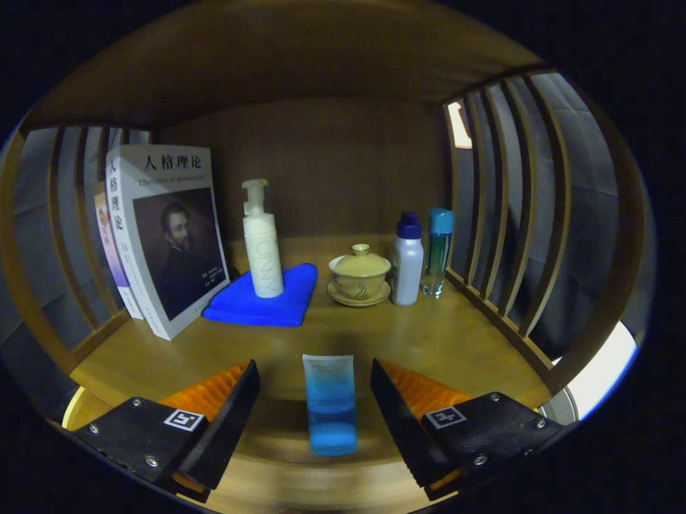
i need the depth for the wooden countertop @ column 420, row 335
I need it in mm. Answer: I'd say 245 mm.
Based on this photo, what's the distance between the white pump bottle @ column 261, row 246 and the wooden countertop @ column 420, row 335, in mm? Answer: Just about 232 mm.
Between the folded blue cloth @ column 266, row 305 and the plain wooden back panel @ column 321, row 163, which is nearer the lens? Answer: The folded blue cloth, by the look of it.
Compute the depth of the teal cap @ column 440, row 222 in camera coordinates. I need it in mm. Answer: 296 mm.
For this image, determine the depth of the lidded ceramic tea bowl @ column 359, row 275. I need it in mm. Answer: Roughly 281 mm from the viewpoint.
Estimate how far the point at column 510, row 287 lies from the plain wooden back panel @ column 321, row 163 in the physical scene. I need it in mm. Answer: Roughly 343 mm in a straight line.
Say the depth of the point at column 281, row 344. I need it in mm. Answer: It's 232 mm away.
